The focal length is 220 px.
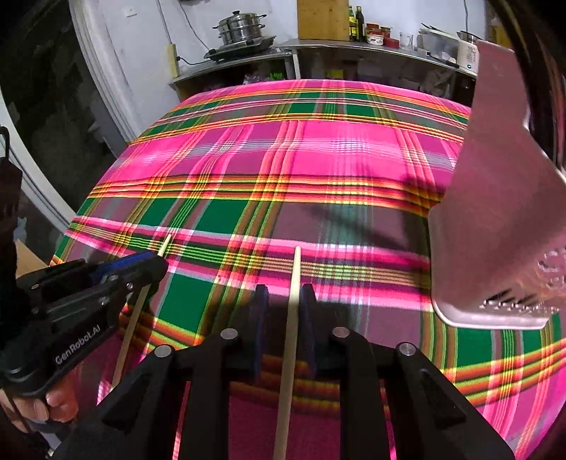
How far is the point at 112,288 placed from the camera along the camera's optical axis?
97 mm

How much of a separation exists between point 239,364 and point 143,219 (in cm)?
19.2

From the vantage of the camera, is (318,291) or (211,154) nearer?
(318,291)

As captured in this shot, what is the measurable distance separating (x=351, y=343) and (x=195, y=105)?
49.9cm

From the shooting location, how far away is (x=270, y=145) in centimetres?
22.1

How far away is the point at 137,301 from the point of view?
0.462 ft

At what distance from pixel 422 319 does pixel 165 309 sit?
0.559 feet

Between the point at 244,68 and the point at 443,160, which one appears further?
the point at 244,68

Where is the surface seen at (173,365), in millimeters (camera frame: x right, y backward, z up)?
(-39, -60, -45)

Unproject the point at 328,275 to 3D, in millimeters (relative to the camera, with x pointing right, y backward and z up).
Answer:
(29, -132, -23)

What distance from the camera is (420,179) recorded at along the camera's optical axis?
0.164m

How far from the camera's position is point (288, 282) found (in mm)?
133

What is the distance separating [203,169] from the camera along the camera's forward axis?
0.708 feet

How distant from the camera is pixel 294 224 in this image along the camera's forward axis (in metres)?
0.158

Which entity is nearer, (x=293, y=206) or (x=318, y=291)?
(x=318, y=291)

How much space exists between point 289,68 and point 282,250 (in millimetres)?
1088

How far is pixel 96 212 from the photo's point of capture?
0.732ft

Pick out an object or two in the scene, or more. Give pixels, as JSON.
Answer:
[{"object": "holder", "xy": [502, 226]}]
